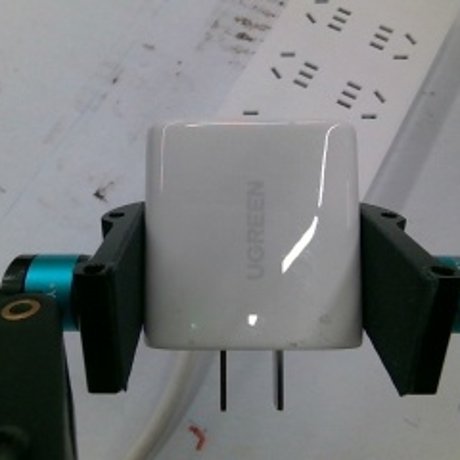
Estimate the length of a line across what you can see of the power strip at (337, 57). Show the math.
Physical span ≈ 8.6 cm
Endpoints: (274, 22), (413, 100)
Span in the image = √((413 - 274)² + (100 - 22)²) = 159 px
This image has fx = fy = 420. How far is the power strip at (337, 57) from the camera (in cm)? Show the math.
Distance = focal length × physical span / span in the image = 420 × 8.6 / 159 = 22.7 cm
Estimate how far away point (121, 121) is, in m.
0.250
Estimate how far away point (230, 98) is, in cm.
21.9
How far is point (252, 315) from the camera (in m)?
0.078
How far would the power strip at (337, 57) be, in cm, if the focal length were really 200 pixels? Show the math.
Distance = focal length × physical span / span in the image = 200 × 8.6 / 159 = 10.8 cm
